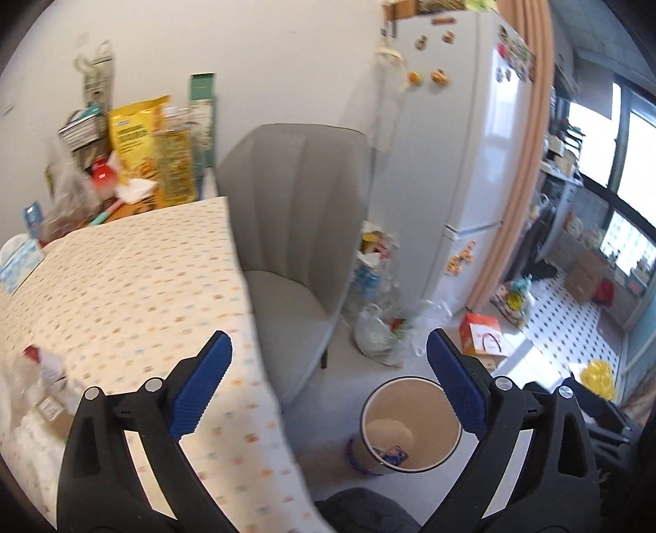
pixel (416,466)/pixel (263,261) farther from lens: Pixel (263,261).
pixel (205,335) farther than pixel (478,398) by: 0.172 m.
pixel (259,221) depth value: 0.739 m.
